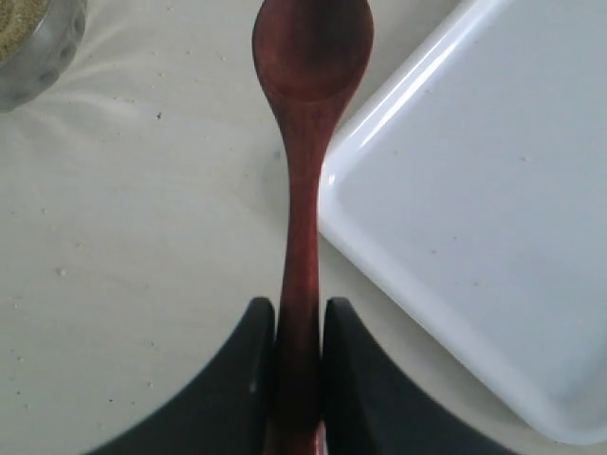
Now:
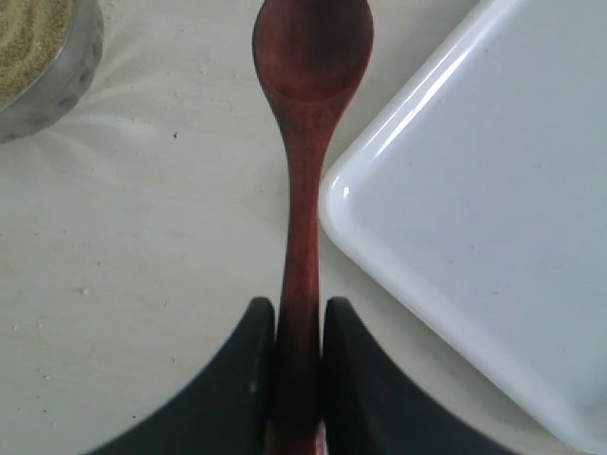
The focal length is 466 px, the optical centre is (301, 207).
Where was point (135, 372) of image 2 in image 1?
[112, 355]
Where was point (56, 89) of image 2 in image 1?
[36, 63]
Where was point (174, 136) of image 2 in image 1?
[158, 116]
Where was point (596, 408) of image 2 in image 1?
[570, 398]
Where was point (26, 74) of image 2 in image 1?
[4, 47]
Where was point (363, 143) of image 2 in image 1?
[351, 131]
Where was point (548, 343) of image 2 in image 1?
[526, 334]
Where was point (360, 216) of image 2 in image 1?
[346, 204]
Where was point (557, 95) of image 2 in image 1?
[543, 89]
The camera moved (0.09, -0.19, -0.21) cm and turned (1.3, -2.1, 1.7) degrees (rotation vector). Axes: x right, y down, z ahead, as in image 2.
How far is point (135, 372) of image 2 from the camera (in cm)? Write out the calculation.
Same point in image 1: (112, 355)
Lens distortion: small
With the camera's turn undone = (112, 355) rotated by (-1.3, 2.1, -1.7) degrees = (135, 370)
Disparity in y = 370 - 372 = -2 px, too small to triangulate
Estimated depth ≈ 26.2 cm
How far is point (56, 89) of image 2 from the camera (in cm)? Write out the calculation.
Same point in image 1: (36, 63)
Lens distortion: small
With the camera's turn undone = (36, 63) rotated by (-1.3, 2.1, -1.7) degrees = (56, 85)
Disparity in y = 85 - 89 = -4 px, too small to triangulate
Estimated depth ≈ 24.8 cm
